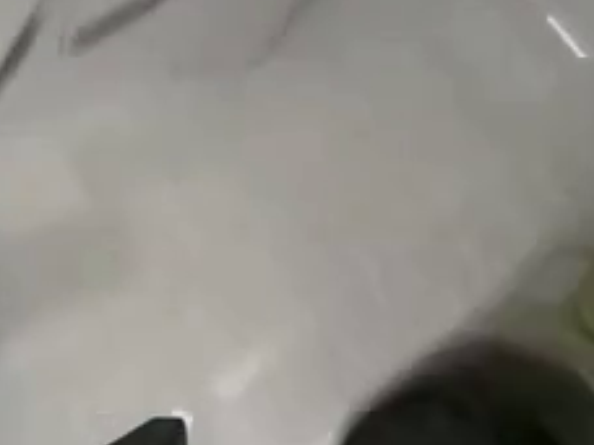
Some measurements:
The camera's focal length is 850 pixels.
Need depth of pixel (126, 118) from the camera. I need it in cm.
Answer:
27.8
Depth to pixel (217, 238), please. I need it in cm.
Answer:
26.8
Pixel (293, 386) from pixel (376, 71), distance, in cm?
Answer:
10.0
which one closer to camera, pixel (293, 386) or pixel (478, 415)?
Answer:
pixel (478, 415)
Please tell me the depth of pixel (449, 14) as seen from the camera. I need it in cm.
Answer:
21.6
